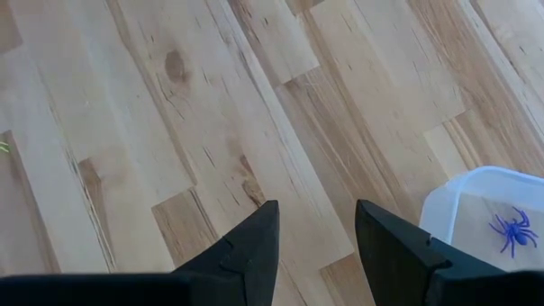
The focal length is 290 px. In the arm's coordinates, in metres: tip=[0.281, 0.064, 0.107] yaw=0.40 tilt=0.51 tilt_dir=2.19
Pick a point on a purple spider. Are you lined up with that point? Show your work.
Purple spider: at (517, 232)
Spot straight below the gripper: (327, 207)
Error right in the picture ≈ 0.137 m
Error up in the picture ≈ -0.019 m
Picture right, in the arm's axes = (cos(yaw), sin(yaw)) = (cos(0.40), sin(0.40)) = (0.921, 0.389)
Picture up, in the arm's axes = (-sin(yaw), cos(yaw)) = (-0.389, 0.921)
Move = error right * picture right + error up * picture up = 0.137 * (0.921, 0.389) + (-0.019) * (-0.389, 0.921) = (0.134, 0.036) m
Goal = tip + move = (0.281, 0.064) + (0.134, 0.036) = (0.415, 0.100) m
Length of the move = sqrt(0.134^2 + 0.036^2) = 0.139 m
Lined up (within 0.02 m)? 0.139 >= 0.02, so no
